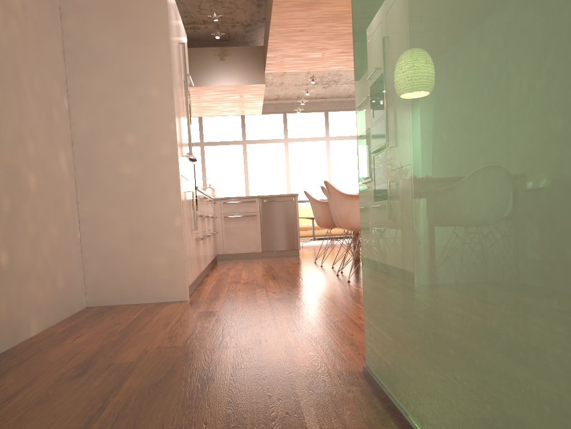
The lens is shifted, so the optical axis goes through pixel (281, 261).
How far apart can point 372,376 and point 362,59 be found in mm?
996

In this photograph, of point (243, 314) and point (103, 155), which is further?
point (103, 155)

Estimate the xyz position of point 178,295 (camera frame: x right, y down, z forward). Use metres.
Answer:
(-0.74, 0.24, 3.55)

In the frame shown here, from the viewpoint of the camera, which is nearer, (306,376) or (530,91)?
(530,91)

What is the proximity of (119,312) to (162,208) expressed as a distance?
2.60 ft

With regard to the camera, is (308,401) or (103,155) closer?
(308,401)

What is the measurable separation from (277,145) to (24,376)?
35.0 ft

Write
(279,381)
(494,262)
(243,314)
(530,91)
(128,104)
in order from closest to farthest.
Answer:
(530,91) → (494,262) → (279,381) → (243,314) → (128,104)

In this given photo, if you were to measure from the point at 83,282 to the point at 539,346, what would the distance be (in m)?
3.31

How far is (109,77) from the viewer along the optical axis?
133 inches

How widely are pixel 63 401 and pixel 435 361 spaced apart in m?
1.19

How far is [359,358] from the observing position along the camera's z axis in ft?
6.20

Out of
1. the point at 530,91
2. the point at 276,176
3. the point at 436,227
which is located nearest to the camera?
the point at 530,91

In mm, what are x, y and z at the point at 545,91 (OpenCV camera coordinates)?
(331, -214, 618)

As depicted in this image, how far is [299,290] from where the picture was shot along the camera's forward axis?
375 cm

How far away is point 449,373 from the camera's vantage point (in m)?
0.98

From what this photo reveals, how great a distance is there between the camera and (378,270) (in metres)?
1.47

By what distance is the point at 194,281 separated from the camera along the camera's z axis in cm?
414

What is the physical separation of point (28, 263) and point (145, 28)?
182 cm

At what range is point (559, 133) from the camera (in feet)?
1.95

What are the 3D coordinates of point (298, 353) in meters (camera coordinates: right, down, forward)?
(0.07, 0.37, 2.02)

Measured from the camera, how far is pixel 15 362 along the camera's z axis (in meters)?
2.10

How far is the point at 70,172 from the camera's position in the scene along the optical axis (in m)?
3.34
